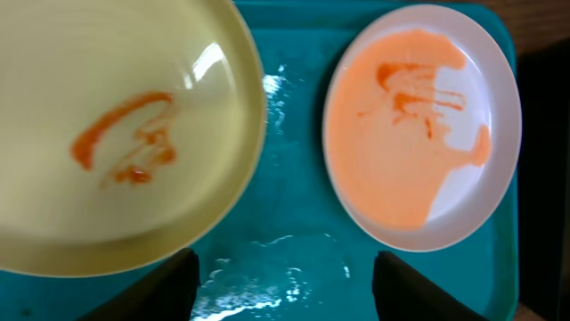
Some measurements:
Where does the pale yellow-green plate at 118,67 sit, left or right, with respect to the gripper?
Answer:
left
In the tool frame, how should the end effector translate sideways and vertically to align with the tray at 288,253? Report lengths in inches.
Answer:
right by 0.1 inches, down by 3.3 inches
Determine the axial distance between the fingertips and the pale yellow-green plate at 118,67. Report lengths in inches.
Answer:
around 3.9 inches
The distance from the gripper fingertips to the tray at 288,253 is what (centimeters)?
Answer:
around 12.6 centimeters
